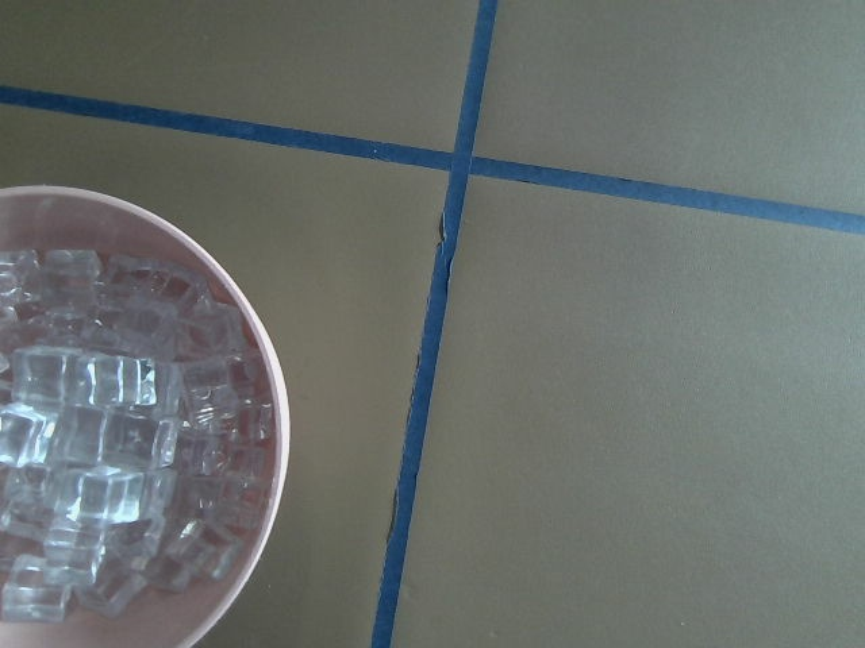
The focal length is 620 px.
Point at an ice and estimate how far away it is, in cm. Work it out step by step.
Location: (31, 600)
Edges: (35, 620), (38, 557)
Size in pixels = √((38 − 35)² + (620 − 557)²) = 63 px
Actual size ≈ 2.7 cm
Distance from the camera = focal length × actual size ÷ size in pixels = 620 × 2.7 ÷ 63 = 26.6 cm
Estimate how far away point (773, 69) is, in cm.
34.1
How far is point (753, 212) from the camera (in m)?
0.335
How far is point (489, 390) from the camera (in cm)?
33.2
